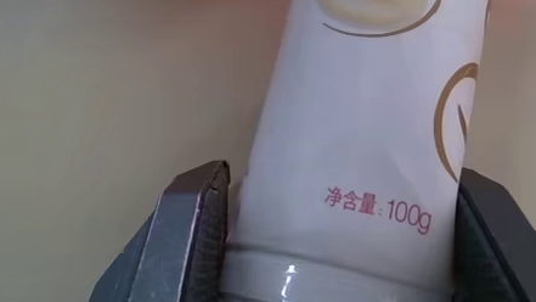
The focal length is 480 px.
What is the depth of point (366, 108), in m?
0.078
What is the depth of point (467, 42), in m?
0.086
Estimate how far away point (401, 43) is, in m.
0.082
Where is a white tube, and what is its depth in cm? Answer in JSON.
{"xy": [337, 270], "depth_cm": 7.1}
